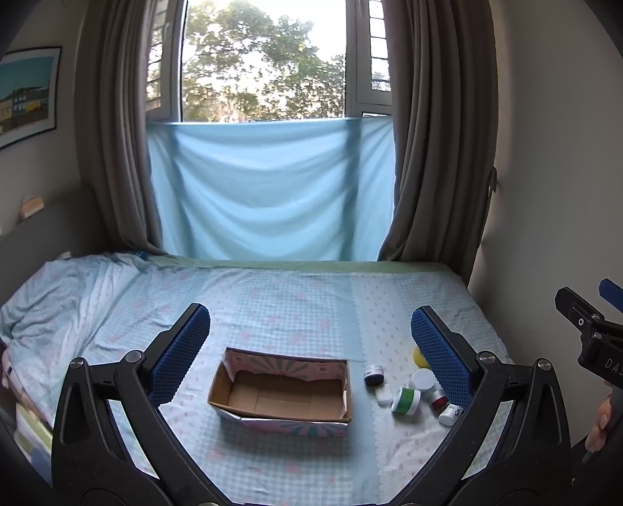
| depth at the dark jar at (373, 375) (centimetres) | 52.9 |
| the open cardboard box camera depth (centimetres) | 52.1 |
| pixel of the green jar | (404, 400) |
| bed (x, y) | (296, 299) |
